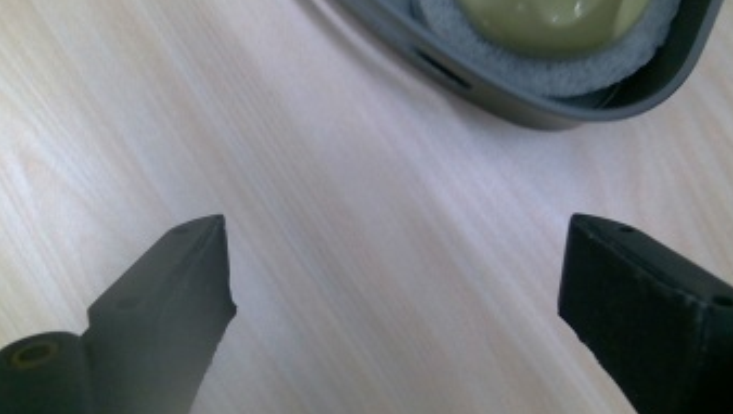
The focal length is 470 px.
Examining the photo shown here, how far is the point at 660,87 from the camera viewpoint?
0.436 feet

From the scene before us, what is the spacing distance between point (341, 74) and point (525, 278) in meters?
0.103

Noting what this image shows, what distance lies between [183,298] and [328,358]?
0.395 feet

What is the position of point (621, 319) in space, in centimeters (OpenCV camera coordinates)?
(4.4, 1.9, 8.1)

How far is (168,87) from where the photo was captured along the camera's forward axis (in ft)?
0.575

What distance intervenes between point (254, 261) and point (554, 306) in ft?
0.380

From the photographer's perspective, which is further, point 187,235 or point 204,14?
point 204,14

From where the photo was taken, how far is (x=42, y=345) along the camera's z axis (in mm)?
63

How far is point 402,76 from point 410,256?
67 mm

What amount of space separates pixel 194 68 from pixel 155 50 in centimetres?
1.6

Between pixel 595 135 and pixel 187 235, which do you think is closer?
pixel 187 235

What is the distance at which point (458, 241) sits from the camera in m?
0.179

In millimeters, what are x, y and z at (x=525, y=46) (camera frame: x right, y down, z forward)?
(46, -46, 138)

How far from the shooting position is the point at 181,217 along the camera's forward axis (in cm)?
18.0

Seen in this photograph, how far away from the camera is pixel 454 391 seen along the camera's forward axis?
0.185 meters

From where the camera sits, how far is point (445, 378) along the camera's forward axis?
18.5 cm

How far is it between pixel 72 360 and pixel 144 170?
132mm

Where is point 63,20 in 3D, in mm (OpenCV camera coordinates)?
(-114, -70, 174)

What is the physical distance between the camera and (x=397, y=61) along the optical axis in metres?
0.172

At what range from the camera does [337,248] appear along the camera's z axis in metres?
0.180
